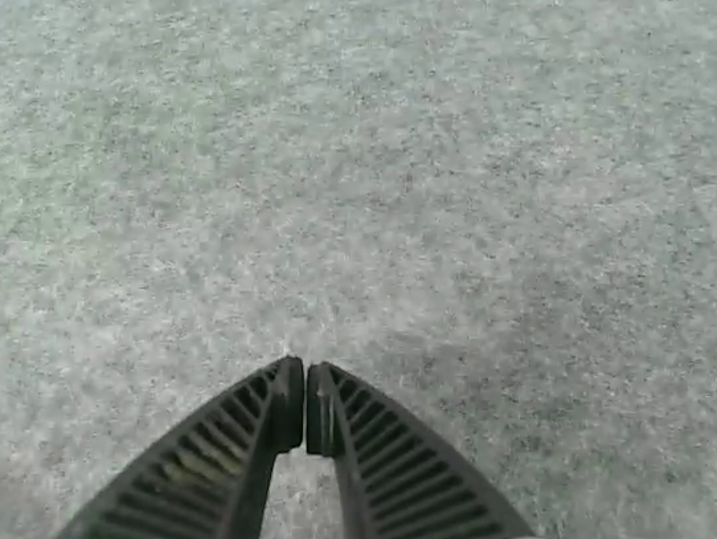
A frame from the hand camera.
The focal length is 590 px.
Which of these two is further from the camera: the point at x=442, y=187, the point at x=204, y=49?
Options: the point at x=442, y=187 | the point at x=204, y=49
the point at x=204, y=49
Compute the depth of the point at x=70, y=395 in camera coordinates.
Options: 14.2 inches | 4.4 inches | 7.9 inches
7.9 inches
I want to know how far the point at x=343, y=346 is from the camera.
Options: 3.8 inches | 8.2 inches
8.2 inches
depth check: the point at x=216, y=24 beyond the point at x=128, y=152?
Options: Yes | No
Yes
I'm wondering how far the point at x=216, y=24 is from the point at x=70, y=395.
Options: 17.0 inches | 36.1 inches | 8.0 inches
8.0 inches
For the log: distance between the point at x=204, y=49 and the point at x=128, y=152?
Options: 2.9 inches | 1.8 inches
2.9 inches
